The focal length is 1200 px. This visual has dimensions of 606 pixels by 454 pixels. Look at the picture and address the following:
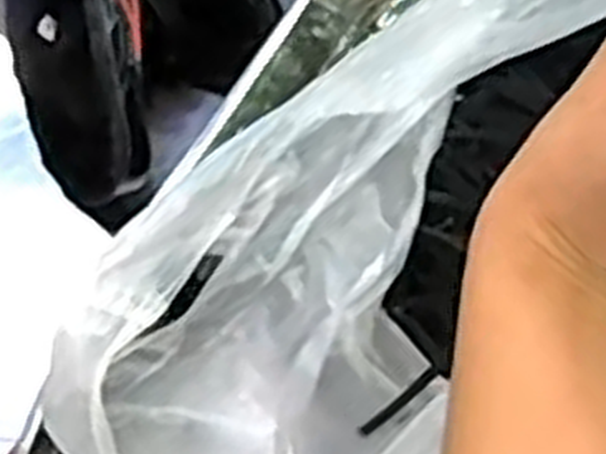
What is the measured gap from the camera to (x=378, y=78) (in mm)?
602

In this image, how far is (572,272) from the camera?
0.352 metres

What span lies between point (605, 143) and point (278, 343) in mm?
285

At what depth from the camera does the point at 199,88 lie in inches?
35.23

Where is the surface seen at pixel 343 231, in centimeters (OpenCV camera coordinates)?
(2.1, 0.2, 60.9)

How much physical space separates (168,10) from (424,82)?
1.079 feet

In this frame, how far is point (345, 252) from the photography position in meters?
0.593

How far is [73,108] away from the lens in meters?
0.869

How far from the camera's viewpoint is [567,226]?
1.148ft

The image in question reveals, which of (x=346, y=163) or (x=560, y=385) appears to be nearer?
(x=560, y=385)

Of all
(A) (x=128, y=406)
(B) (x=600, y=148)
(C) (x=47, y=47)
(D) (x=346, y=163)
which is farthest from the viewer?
(C) (x=47, y=47)

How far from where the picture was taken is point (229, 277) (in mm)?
591

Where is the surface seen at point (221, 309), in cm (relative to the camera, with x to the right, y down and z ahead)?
(-4.0, 4.0, 58.9)

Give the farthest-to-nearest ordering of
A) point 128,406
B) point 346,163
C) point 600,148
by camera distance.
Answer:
point 346,163
point 128,406
point 600,148

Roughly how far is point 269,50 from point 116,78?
4.57 inches

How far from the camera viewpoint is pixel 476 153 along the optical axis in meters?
0.620

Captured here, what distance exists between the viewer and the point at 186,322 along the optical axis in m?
0.581

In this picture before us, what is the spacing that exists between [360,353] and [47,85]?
0.398 m

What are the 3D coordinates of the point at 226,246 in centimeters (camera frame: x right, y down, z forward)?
(-3.8, 0.9, 59.6)

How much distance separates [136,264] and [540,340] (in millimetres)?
240

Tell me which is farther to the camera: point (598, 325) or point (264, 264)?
point (264, 264)

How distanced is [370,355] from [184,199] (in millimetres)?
131

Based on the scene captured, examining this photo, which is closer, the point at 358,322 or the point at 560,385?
the point at 560,385
